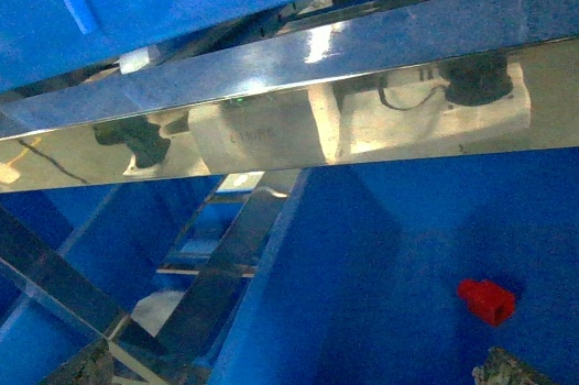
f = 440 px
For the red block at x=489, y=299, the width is 4.4 centimeters.
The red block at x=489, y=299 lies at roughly 48.9 centimeters from the camera.
